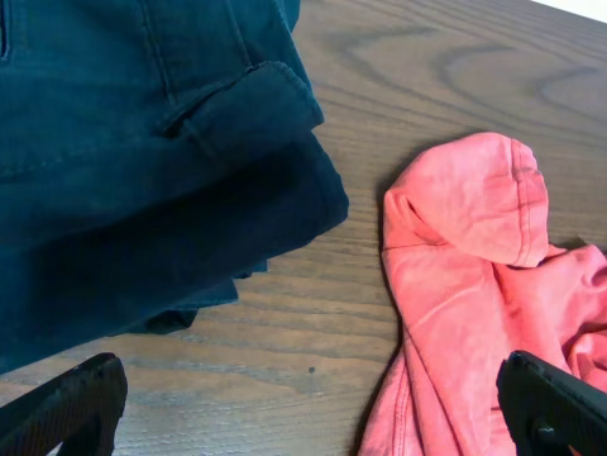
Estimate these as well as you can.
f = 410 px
farther from lens, the point at (58, 80) or the point at (49, 395): point at (58, 80)
the point at (334, 23) distance from lens (inches): 12.8
measured depth of the point at (512, 151) (inches): 12.5
depth to the point at (386, 22) (inches): 13.5
